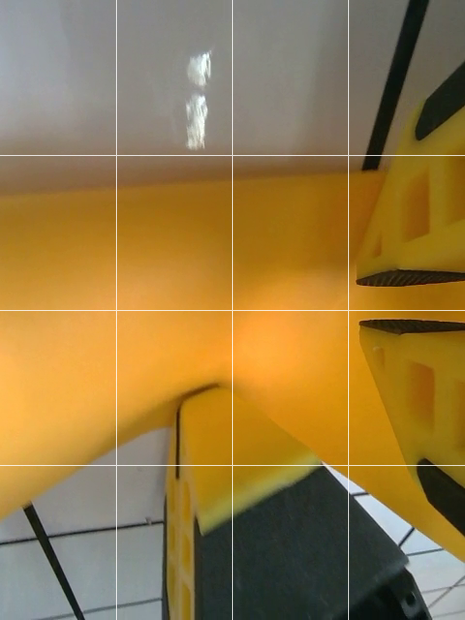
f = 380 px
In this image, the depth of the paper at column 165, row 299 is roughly 4 inches.
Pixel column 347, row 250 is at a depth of 4 inches.
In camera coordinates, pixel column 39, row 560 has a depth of 7 inches.
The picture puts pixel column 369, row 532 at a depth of 4 inches.
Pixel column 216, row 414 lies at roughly 4 inches from the camera.
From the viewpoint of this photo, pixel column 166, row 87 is 3 inches away.
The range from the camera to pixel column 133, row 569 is 8 inches.
